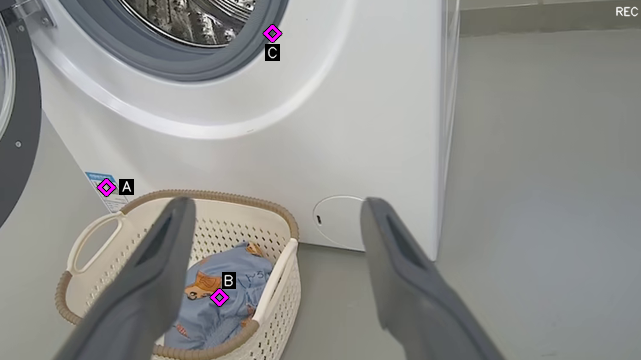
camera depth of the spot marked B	0.480 m.
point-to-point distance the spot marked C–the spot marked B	0.300 m.
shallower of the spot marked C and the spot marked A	The spot marked C.
